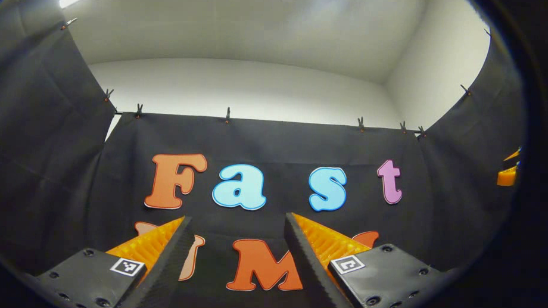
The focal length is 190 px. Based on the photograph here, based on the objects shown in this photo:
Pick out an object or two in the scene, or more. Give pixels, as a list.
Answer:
- black cloth wall (32, 154)

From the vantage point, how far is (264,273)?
468 millimetres

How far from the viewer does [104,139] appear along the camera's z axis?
2.007ft

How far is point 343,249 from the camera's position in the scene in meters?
0.084

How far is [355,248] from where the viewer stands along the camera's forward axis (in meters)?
0.082
